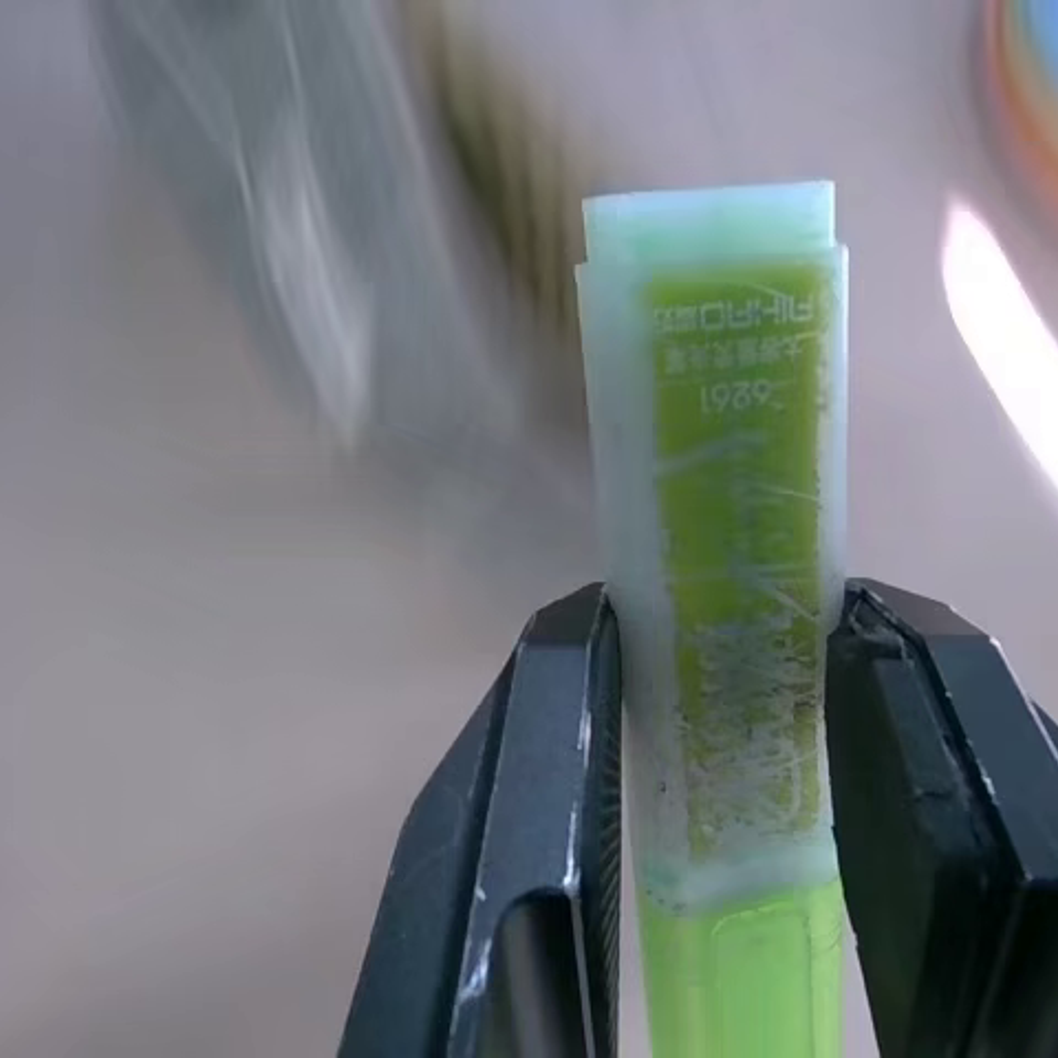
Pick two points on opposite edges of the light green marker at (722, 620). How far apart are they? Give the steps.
Real size: about 2.3 cm
Edge pixels: (620, 620), (836, 620)
Size in the image = 836 - 620 = 216 px
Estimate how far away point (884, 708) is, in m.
0.07
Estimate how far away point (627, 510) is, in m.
0.09
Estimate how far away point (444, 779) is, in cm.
6.7
